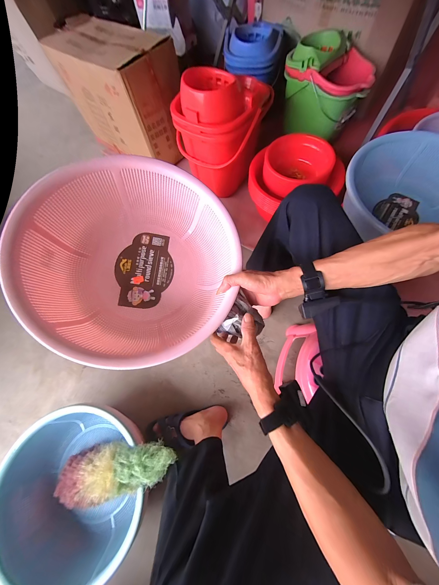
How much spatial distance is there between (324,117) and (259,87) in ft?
1.15

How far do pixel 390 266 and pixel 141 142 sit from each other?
3.466 ft

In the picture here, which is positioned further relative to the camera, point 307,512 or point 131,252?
point 131,252

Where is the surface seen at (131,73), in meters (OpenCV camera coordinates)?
(-0.311, -0.775, 0.732)

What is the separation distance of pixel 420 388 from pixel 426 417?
3.3cm

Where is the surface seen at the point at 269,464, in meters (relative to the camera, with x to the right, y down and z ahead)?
(0.091, 0.311, 0.376)

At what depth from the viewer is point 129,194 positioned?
465mm

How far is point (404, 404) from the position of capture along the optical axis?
0.842 feet

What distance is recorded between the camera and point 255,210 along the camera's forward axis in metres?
0.96

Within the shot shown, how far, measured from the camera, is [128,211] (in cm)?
49.1

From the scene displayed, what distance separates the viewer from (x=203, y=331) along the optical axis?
38.9 cm

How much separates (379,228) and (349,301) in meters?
0.30

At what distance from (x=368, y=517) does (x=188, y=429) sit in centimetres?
45.8

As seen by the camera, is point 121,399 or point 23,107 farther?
point 23,107

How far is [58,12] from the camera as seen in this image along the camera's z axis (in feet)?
3.75

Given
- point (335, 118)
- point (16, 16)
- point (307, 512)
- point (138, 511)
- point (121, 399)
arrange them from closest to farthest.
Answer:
point (307, 512) → point (138, 511) → point (121, 399) → point (335, 118) → point (16, 16)

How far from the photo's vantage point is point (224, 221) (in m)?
0.44

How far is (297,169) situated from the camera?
2.790 ft

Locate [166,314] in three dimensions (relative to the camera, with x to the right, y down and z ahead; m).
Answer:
(-0.128, 0.053, 0.499)

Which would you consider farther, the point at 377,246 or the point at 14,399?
the point at 14,399

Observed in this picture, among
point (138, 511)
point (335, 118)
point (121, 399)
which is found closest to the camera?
point (138, 511)

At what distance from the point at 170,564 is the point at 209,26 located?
2306 mm

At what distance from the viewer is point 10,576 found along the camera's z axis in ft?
1.55
